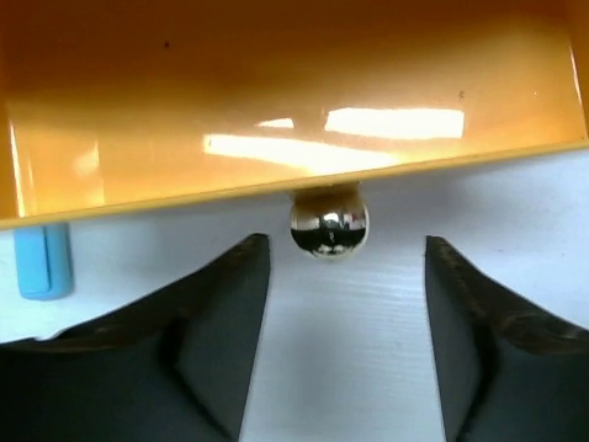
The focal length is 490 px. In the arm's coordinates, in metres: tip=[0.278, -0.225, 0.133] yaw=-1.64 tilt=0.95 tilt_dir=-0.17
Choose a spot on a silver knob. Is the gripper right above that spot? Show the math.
Silver knob: at (329, 218)
Spot straight below the gripper: (345, 247)
Error right in the image ≈ -0.007 m
Error up in the image ≈ 0.009 m
Image right, in the arm's axes = (cos(yaw), sin(yaw)) = (cos(-1.64), sin(-1.64)) = (-0.069, -0.998)
Image up, in the arm's axes = (-sin(yaw), cos(yaw)) = (0.998, -0.069)
Move = error right · image right + error up · image up = -0.007 · (-0.069, -0.998) + 0.009 · (0.998, -0.069) = (0.009, 0.006) m
Target = tip + move = (0.278, -0.225) + (0.009, 0.006) = (0.287, -0.219) m
Distance to move = √(0.009² + 0.006²) = 0.011 m
Lined up (within 0.02 m)? 0.011 < 0.02, so yes
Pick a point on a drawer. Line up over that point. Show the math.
Drawer: at (176, 56)
Spot straight below the gripper: (345, 247)
Error right in the image ≈ -0.058 m
Error up in the image ≈ 0.066 m
Image right, in the arm's axes = (cos(yaw), sin(yaw)) = (cos(-1.64), sin(-1.64)) = (-0.069, -0.998)
Image up, in the arm's axes = (-sin(yaw), cos(yaw)) = (0.998, -0.069)
Move = error right · image right + error up · image up = -0.058 · (-0.069, -0.998) + 0.066 · (0.998, -0.069) = (0.070, 0.053) m
Target = tip + move = (0.278, -0.225) + (0.070, 0.053) = (0.348, -0.172) m
Distance to move = √(0.070² + 0.053²) = 0.088 m
Lined up to begin with (within 0.02 m)? 0.088 ≥ 0.02, so no
